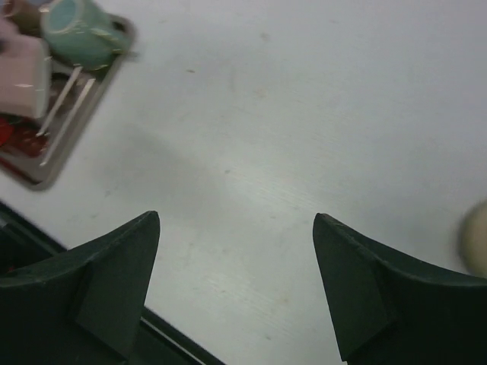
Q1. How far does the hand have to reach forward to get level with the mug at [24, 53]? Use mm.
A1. 198 mm.

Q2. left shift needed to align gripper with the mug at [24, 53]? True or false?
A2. true

